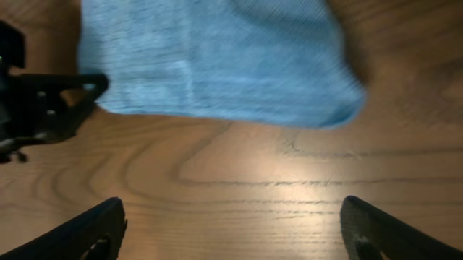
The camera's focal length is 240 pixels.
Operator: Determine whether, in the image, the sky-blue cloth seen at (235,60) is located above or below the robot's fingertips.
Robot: above
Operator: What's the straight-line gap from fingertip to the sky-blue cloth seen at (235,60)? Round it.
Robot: approximately 13 cm
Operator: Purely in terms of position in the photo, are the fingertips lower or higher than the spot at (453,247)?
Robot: higher
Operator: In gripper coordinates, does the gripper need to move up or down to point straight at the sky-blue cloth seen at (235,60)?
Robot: up
